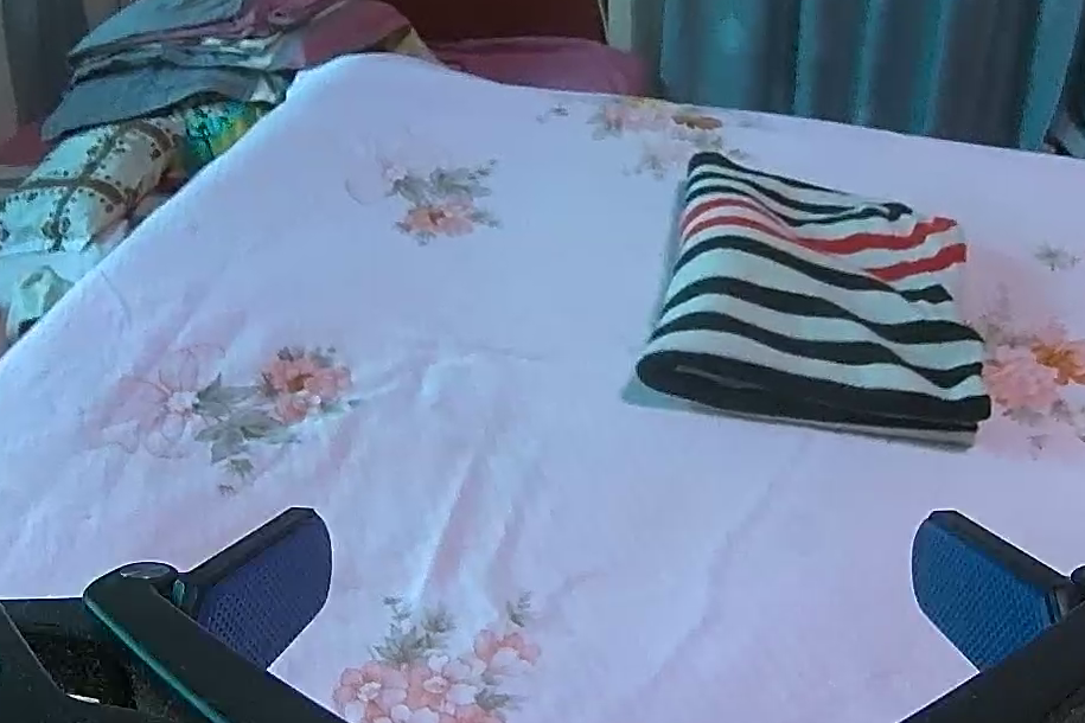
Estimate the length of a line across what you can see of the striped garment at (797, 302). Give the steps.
Physical span ≈ 22.5 cm
Edge pixels: (672, 270), (983, 350)
Apparent span = √((983 - 672)² + (350 - 270)²) = 321 px
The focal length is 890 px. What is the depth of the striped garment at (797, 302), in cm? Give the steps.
Depth = focal length · physical span / apparent span = 890 · 22.5 / 321 = 62.4 cm
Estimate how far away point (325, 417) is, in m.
0.526
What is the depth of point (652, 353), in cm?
55.7
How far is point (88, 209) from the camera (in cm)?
134.6
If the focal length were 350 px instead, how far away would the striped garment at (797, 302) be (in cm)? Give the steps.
Depth = focal length · physical span / apparent span = 350 · 22.5 / 321 = 24.5 cm
